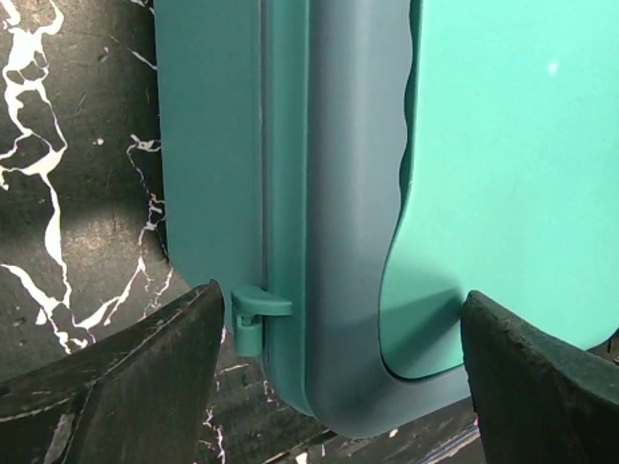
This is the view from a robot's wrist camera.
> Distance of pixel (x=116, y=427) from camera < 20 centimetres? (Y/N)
Y
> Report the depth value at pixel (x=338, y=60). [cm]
approx. 11.2 centimetres
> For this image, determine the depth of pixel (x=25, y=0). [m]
approx. 0.210 metres
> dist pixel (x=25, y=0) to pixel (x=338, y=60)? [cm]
approx. 16.2 centimetres
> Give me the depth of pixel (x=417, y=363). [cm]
approx. 14.3 centimetres
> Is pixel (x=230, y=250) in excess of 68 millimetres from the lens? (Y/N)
Y
